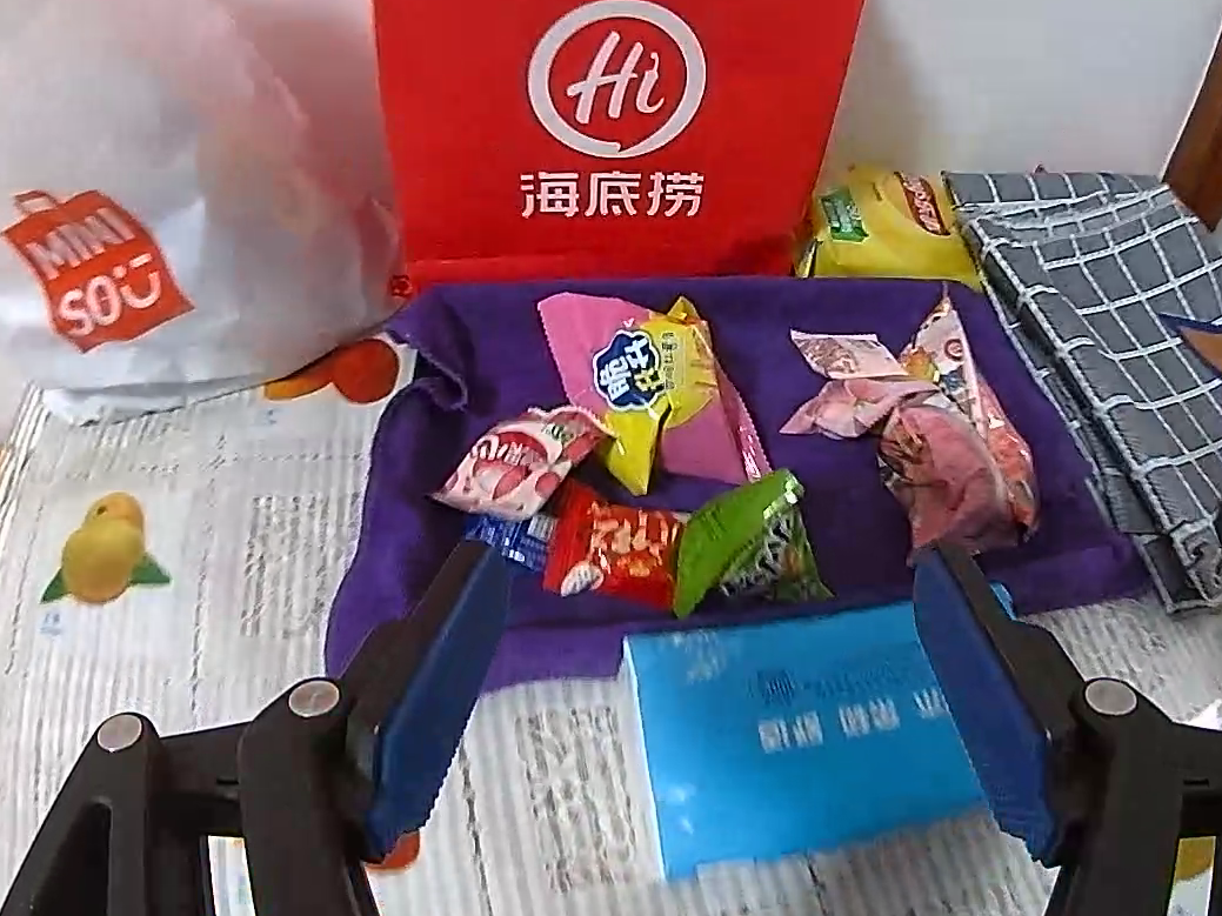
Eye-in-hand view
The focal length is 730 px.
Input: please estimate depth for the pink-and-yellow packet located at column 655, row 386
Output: It's roughly 321 mm from the lens.
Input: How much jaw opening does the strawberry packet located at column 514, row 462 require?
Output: Around 64 mm, I'd say.
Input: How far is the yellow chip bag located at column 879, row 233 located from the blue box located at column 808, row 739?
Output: That's roughly 328 mm.
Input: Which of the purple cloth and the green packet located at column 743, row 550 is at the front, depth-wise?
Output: Going with the green packet.
